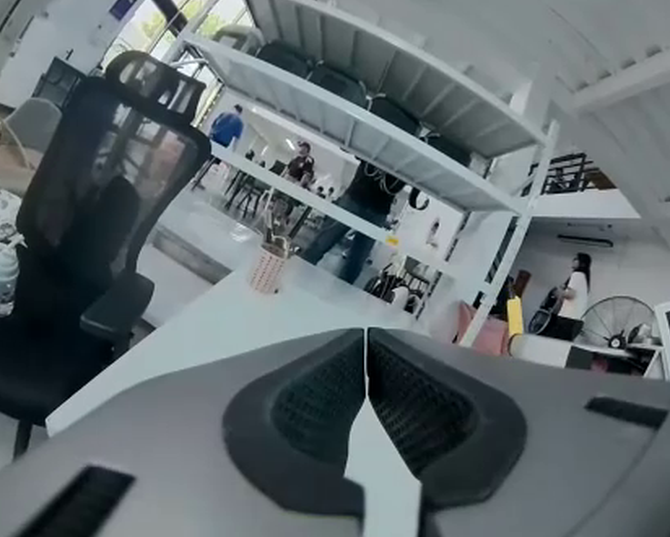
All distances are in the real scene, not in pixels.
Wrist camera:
* **direct distance the point at <269, 15>–the point at <355, 2>:** 1057 millimetres
* **deeper of the point at <322, 314> and the point at <402, 4>:** The point at <402, 4>
* **range delta the point at <355, 2> minus the point at <329, 48>:** 231 millimetres
